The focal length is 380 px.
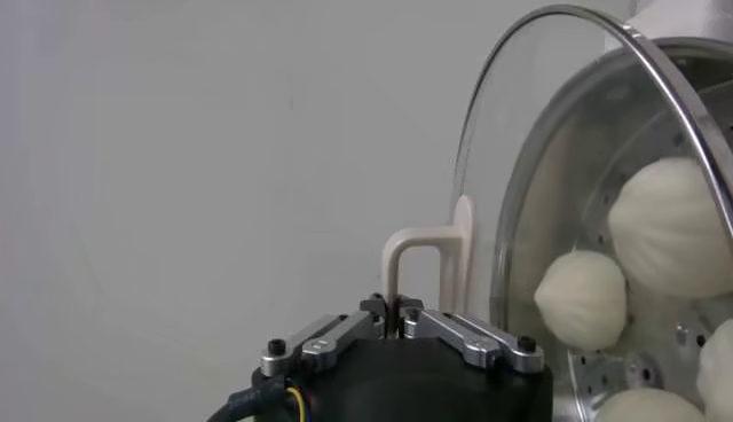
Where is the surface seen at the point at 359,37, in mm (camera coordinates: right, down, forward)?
(-15, -236, 500)

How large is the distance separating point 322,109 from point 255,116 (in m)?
0.090

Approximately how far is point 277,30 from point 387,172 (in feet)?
0.787

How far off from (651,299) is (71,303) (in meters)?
0.662

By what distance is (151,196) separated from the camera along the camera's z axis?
511mm

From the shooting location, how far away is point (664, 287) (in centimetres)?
20.5

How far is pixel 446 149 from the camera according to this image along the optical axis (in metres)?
0.506

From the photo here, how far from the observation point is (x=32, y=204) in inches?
20.12

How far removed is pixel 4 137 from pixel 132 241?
22.7 centimetres

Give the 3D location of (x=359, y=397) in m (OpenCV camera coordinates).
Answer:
(-0.004, 0.063, 0.130)

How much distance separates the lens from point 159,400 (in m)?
0.520

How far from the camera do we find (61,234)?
1.683 feet

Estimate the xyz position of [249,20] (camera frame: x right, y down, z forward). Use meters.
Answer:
(-0.162, -0.259, 0.500)

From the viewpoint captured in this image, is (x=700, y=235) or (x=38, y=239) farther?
(x=38, y=239)

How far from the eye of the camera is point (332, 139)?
50.6 centimetres

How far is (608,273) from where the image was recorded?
27.0 centimetres

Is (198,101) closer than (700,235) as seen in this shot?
No

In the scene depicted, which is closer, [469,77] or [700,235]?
[700,235]

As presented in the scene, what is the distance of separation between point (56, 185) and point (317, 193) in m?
0.359

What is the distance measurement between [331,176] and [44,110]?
1.320 ft

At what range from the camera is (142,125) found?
1.662 ft
